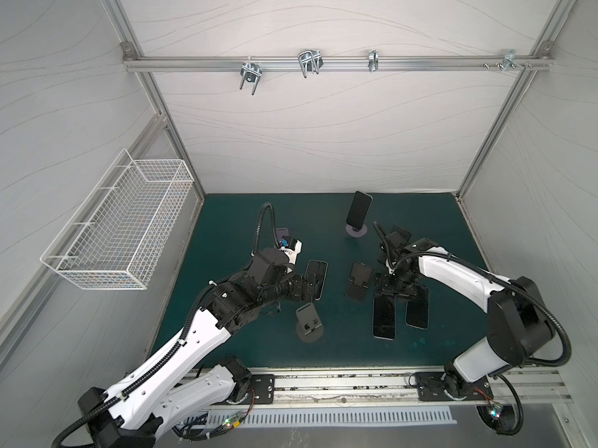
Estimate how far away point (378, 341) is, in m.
0.839
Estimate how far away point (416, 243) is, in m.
0.664
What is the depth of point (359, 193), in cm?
100.5
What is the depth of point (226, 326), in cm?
46.2
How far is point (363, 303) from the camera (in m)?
0.922
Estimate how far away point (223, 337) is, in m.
0.476
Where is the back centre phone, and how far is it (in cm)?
(360, 206), 100.2 cm
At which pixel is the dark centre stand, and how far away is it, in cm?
(358, 283), 91.5 cm
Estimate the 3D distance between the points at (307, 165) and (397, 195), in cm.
45.4
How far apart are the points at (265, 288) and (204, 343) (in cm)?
14.0
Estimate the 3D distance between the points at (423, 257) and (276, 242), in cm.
33.4
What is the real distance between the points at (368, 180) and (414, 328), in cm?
63.5
